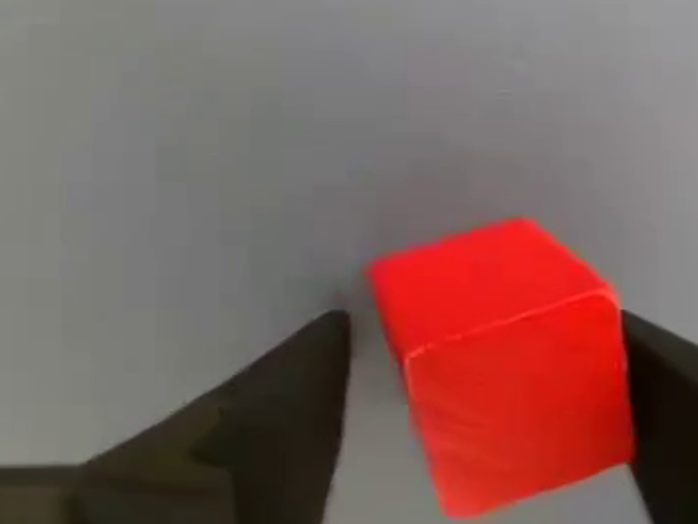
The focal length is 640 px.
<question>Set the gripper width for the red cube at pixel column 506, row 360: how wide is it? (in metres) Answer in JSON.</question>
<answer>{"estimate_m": 0.028}</answer>
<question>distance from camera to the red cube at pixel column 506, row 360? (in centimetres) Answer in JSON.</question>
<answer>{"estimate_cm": 7.8}</answer>
